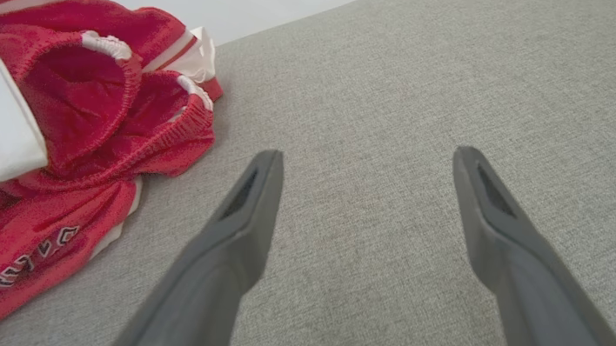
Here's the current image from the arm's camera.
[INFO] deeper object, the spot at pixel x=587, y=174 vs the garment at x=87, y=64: The garment at x=87, y=64
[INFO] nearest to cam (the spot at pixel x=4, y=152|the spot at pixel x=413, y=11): The spot at pixel x=4, y=152
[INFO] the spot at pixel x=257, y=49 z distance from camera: 40.9 cm
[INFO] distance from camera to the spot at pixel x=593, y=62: 23.4 cm
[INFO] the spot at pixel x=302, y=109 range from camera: 28.8 cm
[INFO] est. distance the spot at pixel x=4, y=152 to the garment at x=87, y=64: 7.2 cm
